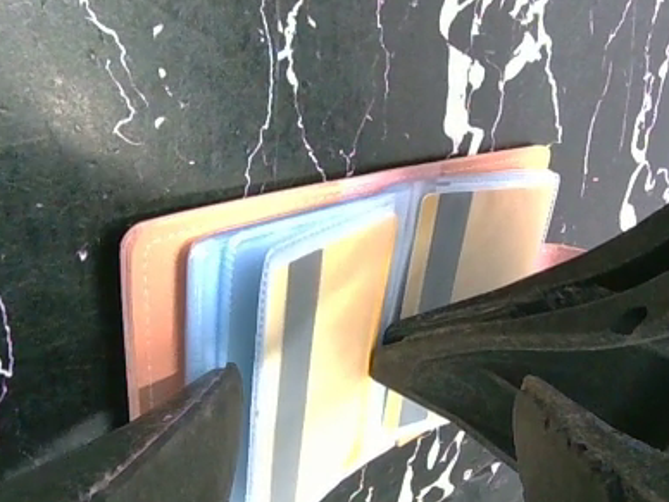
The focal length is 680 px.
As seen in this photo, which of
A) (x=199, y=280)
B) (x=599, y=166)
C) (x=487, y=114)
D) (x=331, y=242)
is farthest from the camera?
(x=599, y=166)

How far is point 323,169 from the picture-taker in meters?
0.17

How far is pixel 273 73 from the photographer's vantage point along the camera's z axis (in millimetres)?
149

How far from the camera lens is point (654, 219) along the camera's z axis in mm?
170

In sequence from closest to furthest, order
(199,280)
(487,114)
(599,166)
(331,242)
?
1. (199,280)
2. (331,242)
3. (487,114)
4. (599,166)

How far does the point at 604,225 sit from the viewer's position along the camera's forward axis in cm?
30.2

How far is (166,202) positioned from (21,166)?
3.0cm

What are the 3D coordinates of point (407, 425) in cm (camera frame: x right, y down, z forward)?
(2.6, 6.1, 23.3)

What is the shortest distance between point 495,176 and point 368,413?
8.4 cm

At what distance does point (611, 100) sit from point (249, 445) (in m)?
0.19

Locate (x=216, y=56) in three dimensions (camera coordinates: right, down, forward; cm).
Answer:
(-2.3, -3.8, 13.8)

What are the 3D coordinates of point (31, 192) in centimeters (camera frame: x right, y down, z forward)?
(-5.3, -1.0, 12.3)

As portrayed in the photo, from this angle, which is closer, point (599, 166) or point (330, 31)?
point (330, 31)

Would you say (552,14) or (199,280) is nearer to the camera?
(199,280)

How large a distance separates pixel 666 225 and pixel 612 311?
29mm

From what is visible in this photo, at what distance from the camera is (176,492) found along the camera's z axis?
10.1 cm

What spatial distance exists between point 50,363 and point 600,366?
4.76 inches

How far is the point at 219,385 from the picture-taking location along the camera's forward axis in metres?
0.13

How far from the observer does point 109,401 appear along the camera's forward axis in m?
0.15

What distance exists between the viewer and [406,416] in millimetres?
228

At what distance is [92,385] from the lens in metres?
0.15

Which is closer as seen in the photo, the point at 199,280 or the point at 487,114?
the point at 199,280

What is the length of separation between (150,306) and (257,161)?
40 mm
